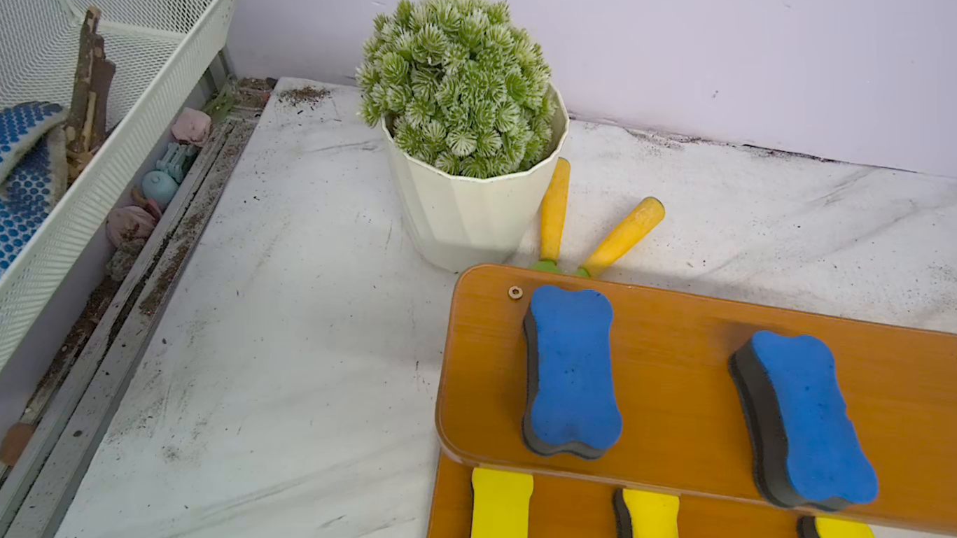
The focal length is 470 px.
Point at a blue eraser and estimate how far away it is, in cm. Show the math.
Pixel: (574, 420)
Opposite edges: (572, 452), (574, 291)
Size in pixels = sqrt((574 - 572)^2 + (452 - 291)^2) = 161 px
Physical size ≈ 6.8 cm
Distance from the camera = focal length * physical size / size in pixels = 470 * 6.8 / 161 = 19.9 cm
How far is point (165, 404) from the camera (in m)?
0.339
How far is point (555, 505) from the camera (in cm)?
32.1
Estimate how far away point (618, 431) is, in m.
0.187
